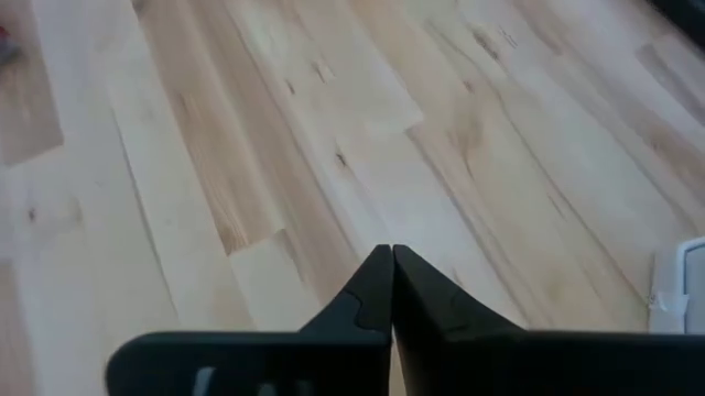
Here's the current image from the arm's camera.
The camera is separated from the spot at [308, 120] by 28 centimeters.
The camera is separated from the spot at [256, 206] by 26 centimeters.
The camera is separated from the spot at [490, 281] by 23 centimeters.
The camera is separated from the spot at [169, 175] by 27 centimeters.
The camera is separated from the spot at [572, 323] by 22 centimeters.
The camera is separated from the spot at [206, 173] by 27 centimeters.
